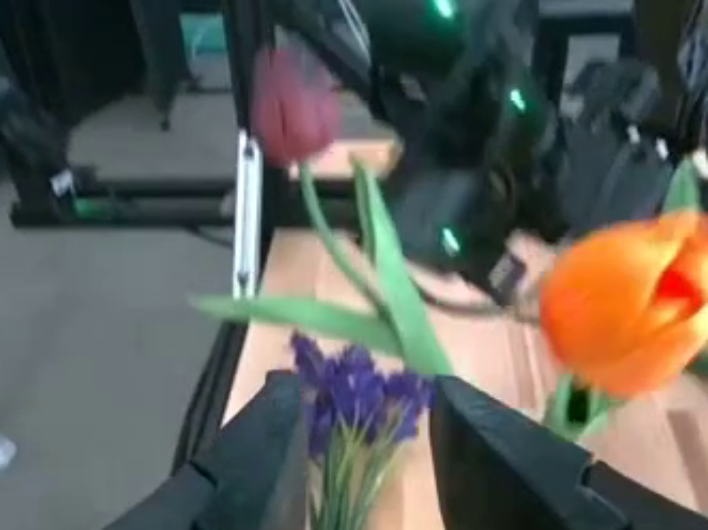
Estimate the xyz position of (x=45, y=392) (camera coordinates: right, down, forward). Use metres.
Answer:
(-0.742, 0.306, 1.611)

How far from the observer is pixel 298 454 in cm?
8.4

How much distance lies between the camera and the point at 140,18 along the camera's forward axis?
2531mm

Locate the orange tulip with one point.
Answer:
(642,302)

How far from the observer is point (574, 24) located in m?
0.997

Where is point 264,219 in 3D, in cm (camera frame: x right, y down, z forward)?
(-8.4, -4.3, 64.0)

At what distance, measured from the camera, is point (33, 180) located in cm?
67.1

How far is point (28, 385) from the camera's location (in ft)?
5.351

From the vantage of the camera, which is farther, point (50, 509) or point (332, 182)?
point (50, 509)

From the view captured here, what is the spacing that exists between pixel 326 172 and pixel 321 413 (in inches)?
13.65

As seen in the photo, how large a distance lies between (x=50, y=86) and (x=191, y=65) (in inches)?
26.53

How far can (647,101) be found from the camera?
48.0cm

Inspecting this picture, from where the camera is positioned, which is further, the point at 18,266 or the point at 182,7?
the point at 182,7

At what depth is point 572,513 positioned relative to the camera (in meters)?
0.064

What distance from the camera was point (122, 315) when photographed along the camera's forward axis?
1.827m

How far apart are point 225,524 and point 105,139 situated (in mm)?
2758

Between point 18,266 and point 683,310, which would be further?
point 18,266

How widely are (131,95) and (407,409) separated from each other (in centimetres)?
276.7
